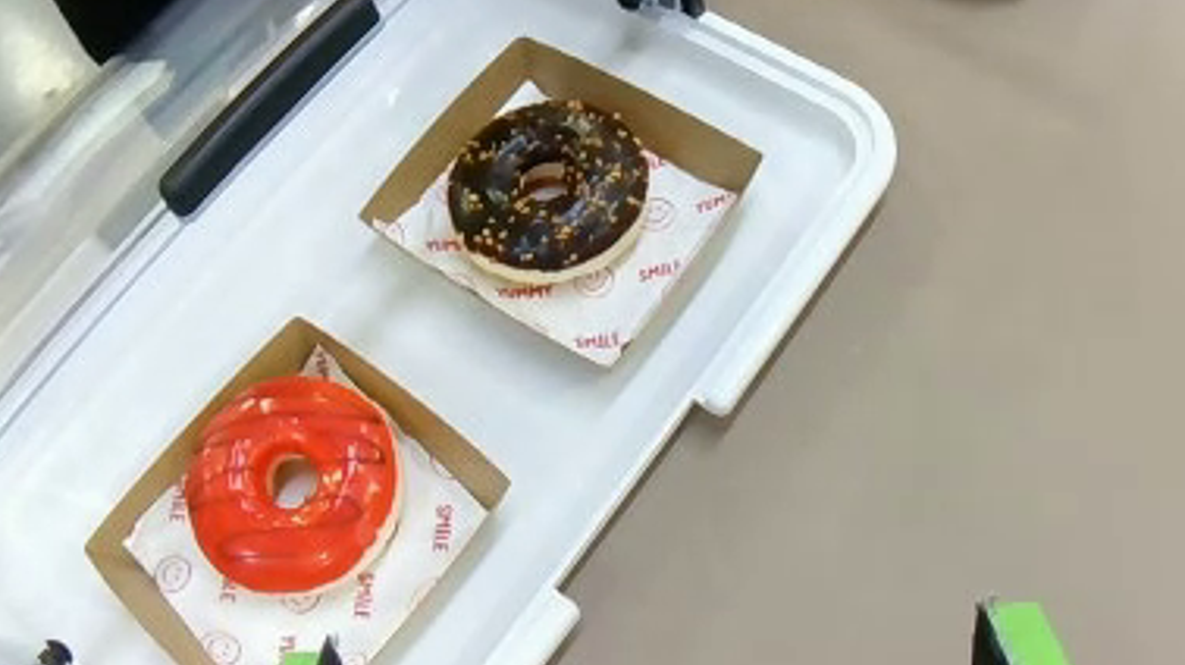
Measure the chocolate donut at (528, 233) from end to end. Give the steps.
Real size: about 9.1 cm
Edges: (449, 191), (647, 191)
Apparent size = 647 - 449 = 198 px
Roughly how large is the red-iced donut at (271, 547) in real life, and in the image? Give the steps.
Real size: about 9.0 cm
Edges: (293, 377), (293, 591)
Apparent size = 591 - 377 = 214 px
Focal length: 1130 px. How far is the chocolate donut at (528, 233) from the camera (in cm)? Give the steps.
Depth = focal length * real size / apparent size = 1130 * 9.1 / 198 = 51.9 cm
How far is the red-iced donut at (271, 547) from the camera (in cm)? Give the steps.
Depth = focal length * real size / apparent size = 1130 * 9.0 / 214 = 47.5 cm
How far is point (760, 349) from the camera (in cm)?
47.8
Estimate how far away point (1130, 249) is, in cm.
52.4
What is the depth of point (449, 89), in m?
0.57
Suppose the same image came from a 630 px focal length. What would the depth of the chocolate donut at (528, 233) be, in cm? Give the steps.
Depth = focal length * real size / apparent size = 630 * 9.1 / 198 = 29.0 cm
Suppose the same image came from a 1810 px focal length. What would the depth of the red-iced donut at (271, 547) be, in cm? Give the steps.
Depth = focal length * real size / apparent size = 1810 * 9.0 / 214 = 76.1 cm
